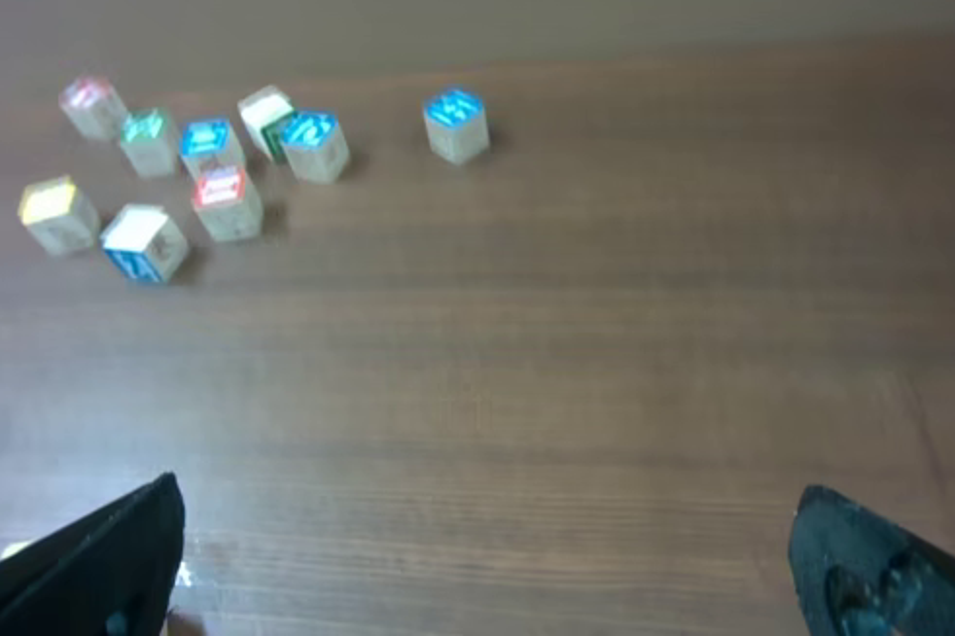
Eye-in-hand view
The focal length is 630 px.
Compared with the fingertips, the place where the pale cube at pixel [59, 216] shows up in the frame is higher.
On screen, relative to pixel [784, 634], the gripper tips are higher.
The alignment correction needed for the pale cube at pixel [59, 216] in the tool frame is 11in to the left and 2in down.
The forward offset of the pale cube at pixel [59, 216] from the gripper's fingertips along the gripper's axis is 12in.
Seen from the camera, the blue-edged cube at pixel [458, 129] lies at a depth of 16in.
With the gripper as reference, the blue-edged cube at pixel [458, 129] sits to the left.
